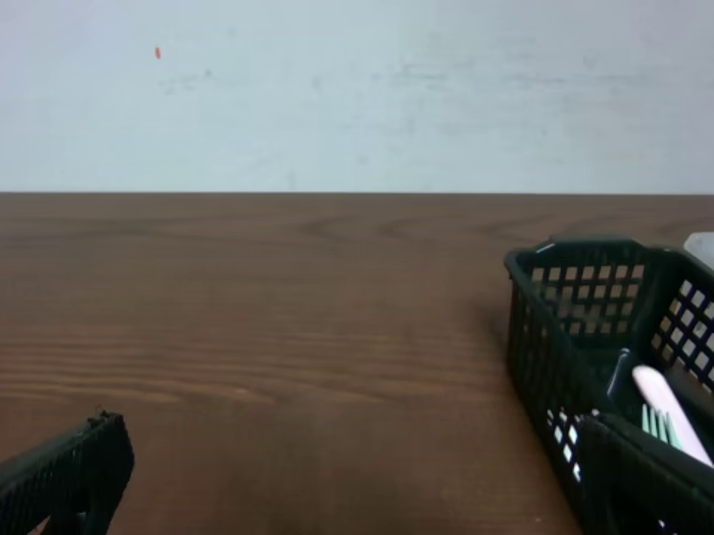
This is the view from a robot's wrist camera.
how much left or right till im lined up with the white plastic utensil
Answer in centimetres. -> That's 20.1 centimeters to the right.
How much reach is still needed along the approach axis to get level with the white plastic utensil in centimetres? -> The white plastic utensil: 18.2 centimeters.
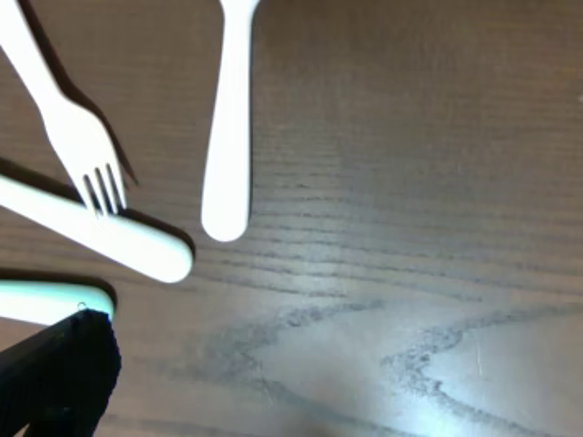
how much left or right till im lined up with the white plastic utensil seen at (x=78, y=133)
Answer in centimetres. -> That's 12.7 centimeters to the left.
How much reach is still needed along the approach axis to get level with the spoon seen at (x=33, y=301) in centimetres? -> The spoon seen at (x=33, y=301): 12.5 centimeters.
